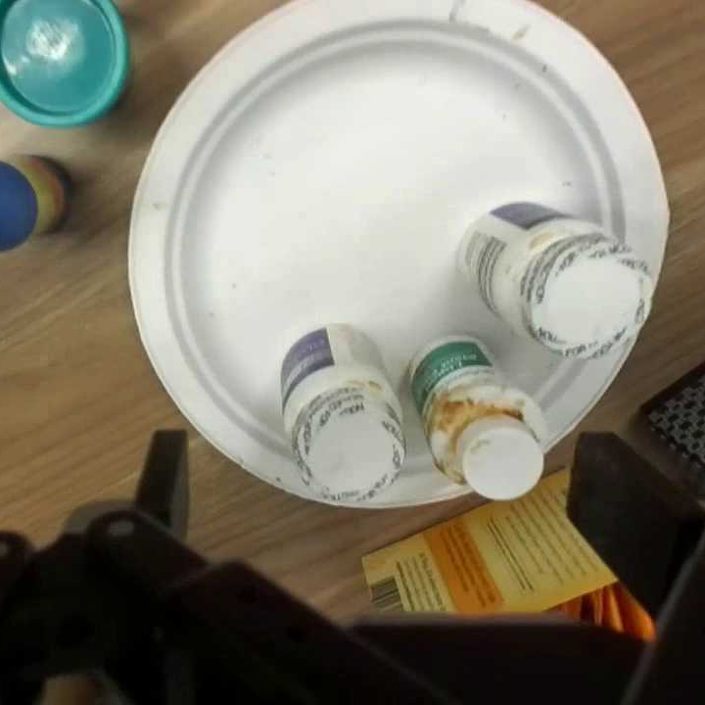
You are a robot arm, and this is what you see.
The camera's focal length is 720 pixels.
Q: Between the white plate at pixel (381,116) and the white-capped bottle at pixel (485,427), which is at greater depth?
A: white plate
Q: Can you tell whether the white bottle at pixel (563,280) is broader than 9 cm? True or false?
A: False.
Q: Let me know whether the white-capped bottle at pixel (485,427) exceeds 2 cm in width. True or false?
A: True.
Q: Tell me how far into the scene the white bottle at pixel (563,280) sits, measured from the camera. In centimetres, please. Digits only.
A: 23.4
